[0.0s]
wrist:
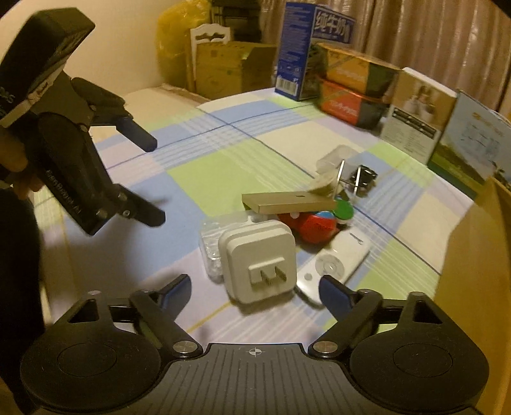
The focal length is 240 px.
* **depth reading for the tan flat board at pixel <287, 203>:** 0.237 meters
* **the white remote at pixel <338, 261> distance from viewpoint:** 0.237 meters
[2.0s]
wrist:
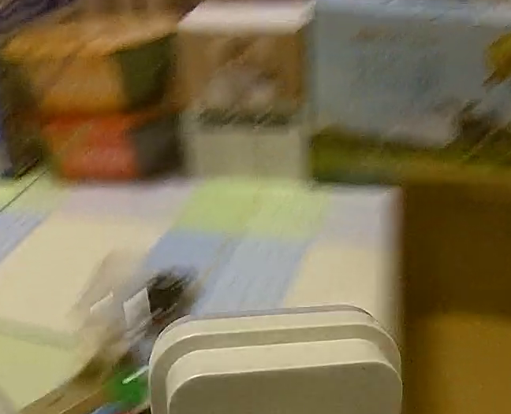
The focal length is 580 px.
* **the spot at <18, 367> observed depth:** 0.435 meters
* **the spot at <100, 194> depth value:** 0.669 meters
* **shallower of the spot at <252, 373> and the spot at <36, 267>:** the spot at <252, 373>
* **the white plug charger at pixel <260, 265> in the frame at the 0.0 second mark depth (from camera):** 0.186 meters
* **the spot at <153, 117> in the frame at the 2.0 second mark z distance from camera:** 0.642 meters
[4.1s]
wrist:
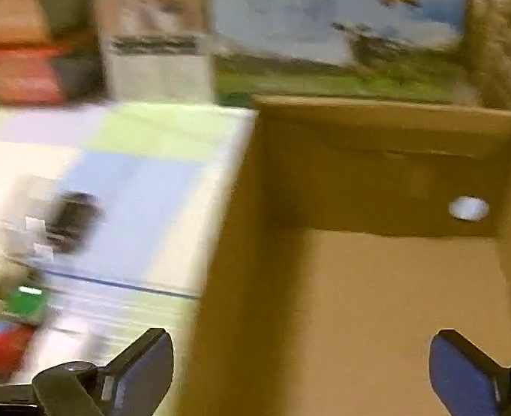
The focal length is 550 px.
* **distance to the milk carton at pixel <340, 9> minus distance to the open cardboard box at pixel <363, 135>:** 0.143 meters
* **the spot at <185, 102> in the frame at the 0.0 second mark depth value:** 1.228 meters
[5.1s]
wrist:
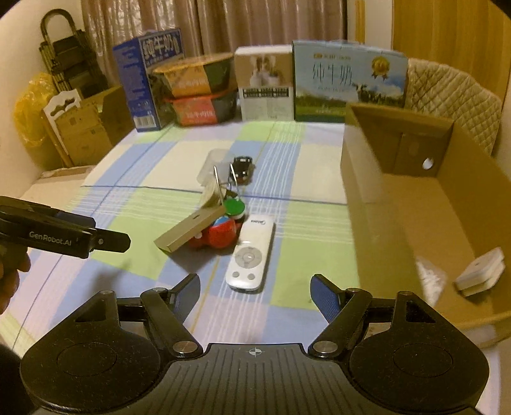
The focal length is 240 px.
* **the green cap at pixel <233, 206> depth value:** 0.324 meters
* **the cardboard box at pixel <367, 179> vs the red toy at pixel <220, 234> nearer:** the cardboard box
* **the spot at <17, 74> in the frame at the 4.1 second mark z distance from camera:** 0.643 meters
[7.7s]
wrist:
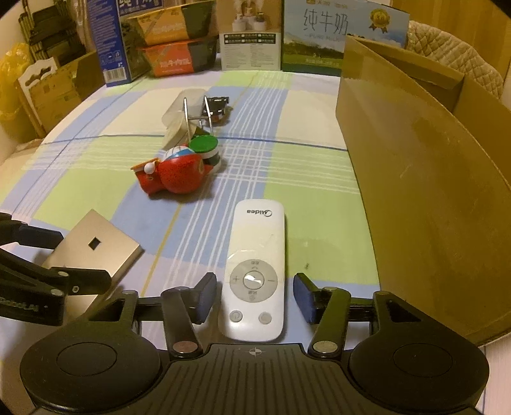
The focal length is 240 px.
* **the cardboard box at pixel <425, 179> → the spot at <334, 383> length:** 0.114 meters
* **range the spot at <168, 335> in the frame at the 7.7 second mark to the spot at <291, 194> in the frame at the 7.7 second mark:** 0.184 meters
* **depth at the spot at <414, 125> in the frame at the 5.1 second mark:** 0.305 meters
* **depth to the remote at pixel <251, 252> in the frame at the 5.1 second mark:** 0.286 meters
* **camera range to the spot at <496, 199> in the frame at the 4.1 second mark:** 0.441 meters
